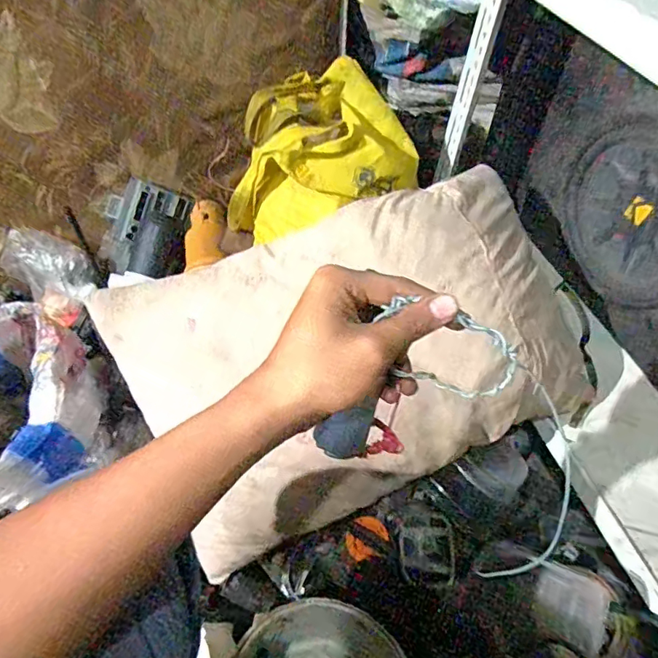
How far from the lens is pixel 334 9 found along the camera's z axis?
0.793m

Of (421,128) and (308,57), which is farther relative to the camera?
(421,128)

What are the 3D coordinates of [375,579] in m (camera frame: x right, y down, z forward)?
(0.061, 0.331, 0.670)

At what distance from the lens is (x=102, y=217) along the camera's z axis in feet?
2.779

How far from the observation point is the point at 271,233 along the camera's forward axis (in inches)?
28.71

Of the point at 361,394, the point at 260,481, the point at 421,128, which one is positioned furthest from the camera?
the point at 421,128

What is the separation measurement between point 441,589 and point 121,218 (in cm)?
72.0

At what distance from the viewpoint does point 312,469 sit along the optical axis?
22.97 inches

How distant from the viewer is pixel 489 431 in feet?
1.990

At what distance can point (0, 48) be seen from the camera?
0.671 metres

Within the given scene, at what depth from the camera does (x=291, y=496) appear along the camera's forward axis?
0.593 metres

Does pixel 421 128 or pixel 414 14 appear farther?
pixel 421 128

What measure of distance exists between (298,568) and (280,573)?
0.024 m

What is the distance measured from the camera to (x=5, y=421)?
29.58 inches

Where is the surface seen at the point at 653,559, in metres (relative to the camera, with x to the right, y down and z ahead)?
(0.382, 0.271, 0.597)

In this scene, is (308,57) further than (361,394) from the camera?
Yes

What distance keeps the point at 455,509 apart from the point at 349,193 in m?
0.444

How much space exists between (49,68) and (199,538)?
67.6cm

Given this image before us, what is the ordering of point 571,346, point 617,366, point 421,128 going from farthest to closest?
point 421,128 > point 617,366 > point 571,346

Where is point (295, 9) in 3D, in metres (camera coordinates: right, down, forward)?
(-0.051, -0.484, 0.769)

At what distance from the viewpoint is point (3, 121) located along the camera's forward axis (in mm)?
735

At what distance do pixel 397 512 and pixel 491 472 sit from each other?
139mm

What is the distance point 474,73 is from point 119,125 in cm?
54.1
